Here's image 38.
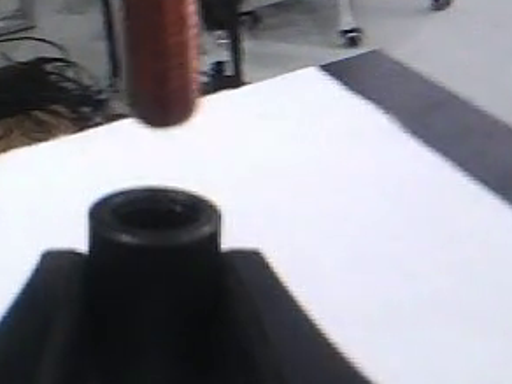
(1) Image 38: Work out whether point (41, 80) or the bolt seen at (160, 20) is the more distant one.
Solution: point (41, 80)
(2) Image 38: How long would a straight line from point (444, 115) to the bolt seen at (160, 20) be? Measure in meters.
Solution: 0.64
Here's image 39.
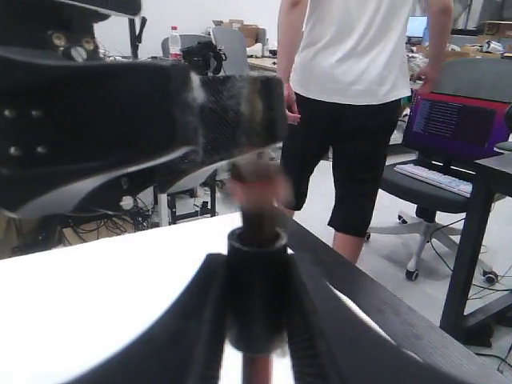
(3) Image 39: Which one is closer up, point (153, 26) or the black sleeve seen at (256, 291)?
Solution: black sleeve seen at (256, 291)
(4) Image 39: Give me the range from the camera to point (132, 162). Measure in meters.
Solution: 0.11
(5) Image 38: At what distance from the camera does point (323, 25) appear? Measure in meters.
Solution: 2.64
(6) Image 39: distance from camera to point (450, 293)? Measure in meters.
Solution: 1.37
